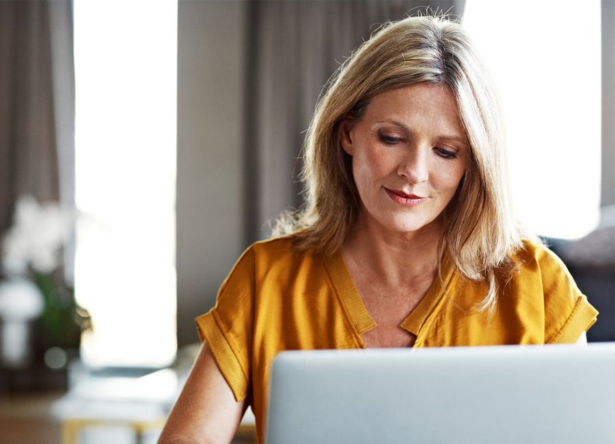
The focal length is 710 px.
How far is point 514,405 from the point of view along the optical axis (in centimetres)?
76

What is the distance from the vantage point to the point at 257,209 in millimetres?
5164

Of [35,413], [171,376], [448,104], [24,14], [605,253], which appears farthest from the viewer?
[24,14]

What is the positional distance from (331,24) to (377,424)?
4.57 meters

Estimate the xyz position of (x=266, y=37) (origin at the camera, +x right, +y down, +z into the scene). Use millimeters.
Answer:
(-293, -1331, 5105)

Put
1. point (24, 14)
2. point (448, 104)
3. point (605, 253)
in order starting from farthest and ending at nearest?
point (24, 14), point (605, 253), point (448, 104)

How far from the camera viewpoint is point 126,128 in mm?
5234

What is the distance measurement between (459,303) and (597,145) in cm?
377

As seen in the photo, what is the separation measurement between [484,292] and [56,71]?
4.56 m

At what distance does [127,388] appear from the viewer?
9.82ft

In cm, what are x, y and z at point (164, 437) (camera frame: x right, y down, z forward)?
(-23, 35, 115)

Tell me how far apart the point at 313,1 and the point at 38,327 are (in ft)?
9.92

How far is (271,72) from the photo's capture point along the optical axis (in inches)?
201

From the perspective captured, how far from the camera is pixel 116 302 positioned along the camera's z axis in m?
5.18

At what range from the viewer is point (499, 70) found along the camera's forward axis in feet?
15.5

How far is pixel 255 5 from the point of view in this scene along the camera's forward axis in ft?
17.0

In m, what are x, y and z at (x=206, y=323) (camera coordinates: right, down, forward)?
(-0.18, 0.18, 1.28)

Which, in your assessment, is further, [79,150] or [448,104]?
[79,150]

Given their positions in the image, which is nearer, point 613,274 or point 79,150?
point 613,274

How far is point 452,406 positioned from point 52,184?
189 inches

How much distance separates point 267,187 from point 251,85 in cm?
77

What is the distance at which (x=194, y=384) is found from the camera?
121cm

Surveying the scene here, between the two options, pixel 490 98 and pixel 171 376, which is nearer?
pixel 490 98
